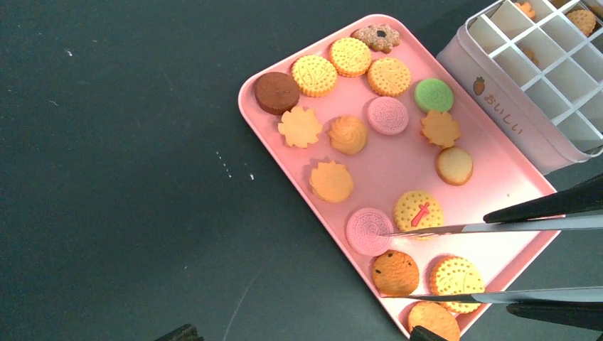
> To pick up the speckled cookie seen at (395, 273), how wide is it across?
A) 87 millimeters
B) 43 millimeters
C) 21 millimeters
B
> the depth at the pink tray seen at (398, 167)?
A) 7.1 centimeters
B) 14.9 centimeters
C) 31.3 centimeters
C
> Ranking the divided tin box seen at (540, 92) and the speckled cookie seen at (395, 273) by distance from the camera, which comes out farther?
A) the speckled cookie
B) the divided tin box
B
